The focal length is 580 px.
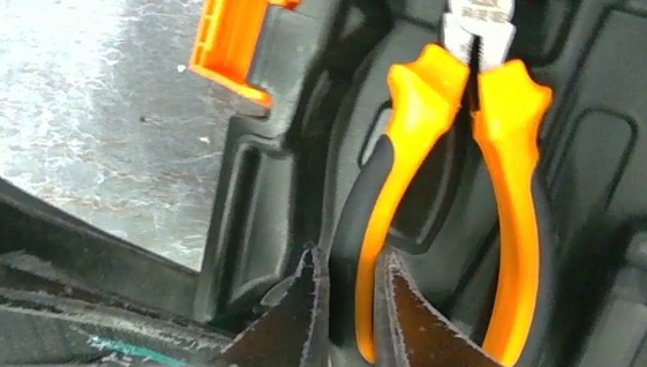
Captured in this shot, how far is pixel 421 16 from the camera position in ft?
0.514

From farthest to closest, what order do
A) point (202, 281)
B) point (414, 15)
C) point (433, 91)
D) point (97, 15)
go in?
1. point (97, 15)
2. point (202, 281)
3. point (414, 15)
4. point (433, 91)

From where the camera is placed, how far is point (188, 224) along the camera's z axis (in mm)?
217

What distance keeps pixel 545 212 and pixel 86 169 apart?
0.172 metres

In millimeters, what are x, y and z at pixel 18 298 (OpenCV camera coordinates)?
(-62, 23, 121)

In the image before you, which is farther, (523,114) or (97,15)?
(97,15)

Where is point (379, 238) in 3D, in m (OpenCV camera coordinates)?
(0.013, 0.013, 0.136)

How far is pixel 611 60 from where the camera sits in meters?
0.148

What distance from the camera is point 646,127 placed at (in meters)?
0.148

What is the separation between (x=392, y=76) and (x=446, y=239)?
5.3 cm

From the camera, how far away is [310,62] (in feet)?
0.503

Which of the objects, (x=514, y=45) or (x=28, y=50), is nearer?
(x=514, y=45)

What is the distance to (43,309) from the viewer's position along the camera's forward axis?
0.410 ft

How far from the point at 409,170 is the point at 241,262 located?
65mm

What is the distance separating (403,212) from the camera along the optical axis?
156 millimetres

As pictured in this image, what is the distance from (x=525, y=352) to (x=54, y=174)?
0.189 meters

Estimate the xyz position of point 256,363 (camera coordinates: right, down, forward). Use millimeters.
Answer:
(-9, 24, 78)

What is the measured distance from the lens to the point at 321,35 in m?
0.151

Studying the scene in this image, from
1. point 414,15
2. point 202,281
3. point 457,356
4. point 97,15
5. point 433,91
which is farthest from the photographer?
point 97,15

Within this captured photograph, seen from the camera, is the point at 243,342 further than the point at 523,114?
No

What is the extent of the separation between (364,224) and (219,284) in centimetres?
6.0

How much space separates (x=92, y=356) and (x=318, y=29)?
9.7 cm

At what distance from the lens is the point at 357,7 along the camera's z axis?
151 millimetres
